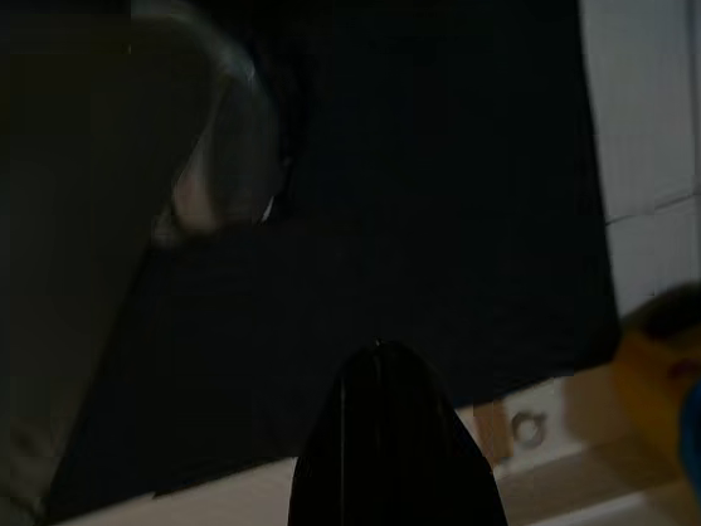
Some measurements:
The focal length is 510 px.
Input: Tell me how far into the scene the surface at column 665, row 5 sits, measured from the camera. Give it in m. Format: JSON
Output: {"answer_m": 0.474}
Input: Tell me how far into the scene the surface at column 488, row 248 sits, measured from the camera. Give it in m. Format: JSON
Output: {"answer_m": 0.520}
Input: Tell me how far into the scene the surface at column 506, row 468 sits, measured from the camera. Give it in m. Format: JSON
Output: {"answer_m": 0.623}
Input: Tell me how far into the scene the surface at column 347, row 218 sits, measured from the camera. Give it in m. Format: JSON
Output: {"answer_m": 0.497}
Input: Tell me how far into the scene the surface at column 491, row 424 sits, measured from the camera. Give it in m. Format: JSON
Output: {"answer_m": 0.602}
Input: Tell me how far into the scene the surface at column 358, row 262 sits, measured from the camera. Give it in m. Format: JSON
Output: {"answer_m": 0.510}
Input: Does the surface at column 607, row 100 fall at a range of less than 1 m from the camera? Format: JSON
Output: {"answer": true}
